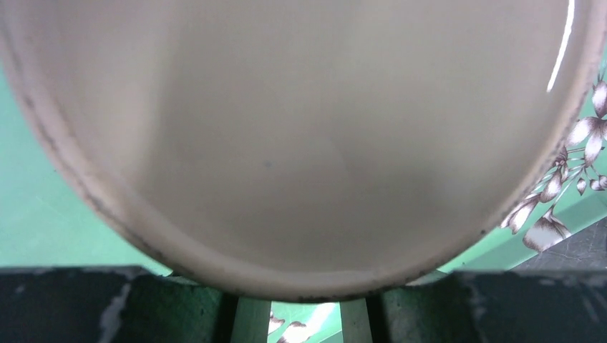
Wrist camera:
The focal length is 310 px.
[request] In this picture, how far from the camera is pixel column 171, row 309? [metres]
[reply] 0.040 m
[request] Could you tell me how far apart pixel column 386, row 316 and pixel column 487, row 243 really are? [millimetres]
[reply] 244 mm
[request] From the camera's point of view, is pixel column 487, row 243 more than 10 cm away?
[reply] Yes
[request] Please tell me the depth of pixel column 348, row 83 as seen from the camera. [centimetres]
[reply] 6.6 cm
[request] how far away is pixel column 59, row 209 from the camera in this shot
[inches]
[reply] 6.4 in
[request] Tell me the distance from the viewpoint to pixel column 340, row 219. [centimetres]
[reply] 6.5 cm
